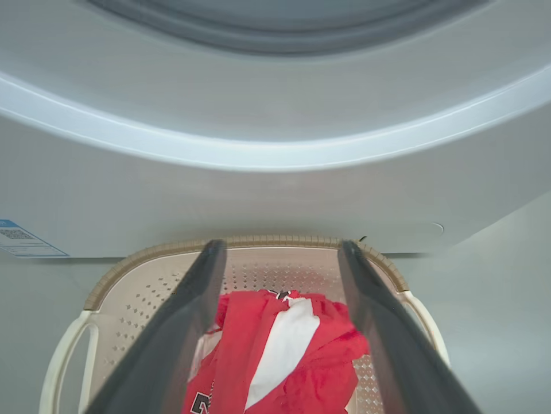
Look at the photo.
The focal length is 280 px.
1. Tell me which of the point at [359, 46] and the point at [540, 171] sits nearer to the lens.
the point at [359, 46]
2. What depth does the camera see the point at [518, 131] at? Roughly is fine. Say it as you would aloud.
one hundred ninety-two millimetres
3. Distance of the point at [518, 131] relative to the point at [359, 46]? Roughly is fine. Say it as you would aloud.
one hundred thirty-eight millimetres
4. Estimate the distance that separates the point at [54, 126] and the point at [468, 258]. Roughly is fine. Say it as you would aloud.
five hundred ninety millimetres
